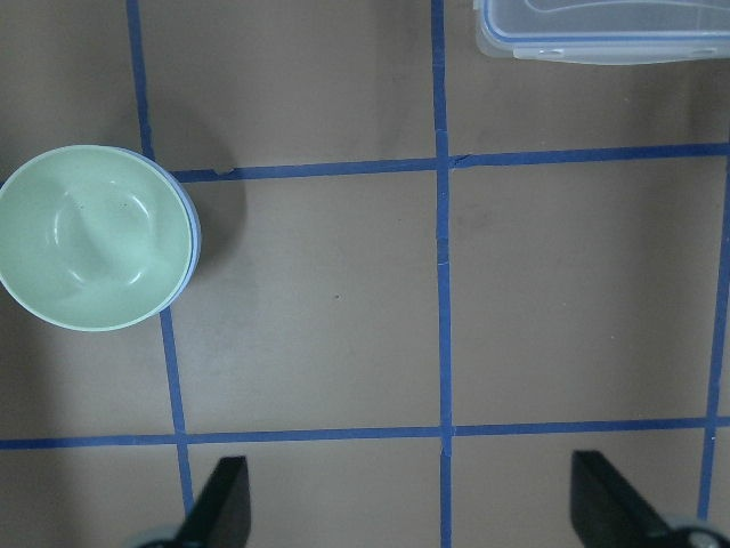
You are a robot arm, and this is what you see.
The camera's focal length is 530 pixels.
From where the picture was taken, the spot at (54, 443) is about 501 millimeters away.
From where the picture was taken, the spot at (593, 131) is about 429 millimeters away.
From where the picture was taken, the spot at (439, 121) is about 433 millimeters away.
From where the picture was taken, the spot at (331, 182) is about 445 millimeters away.
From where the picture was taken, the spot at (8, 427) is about 500 millimeters away.
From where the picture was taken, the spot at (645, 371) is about 467 millimeters away.
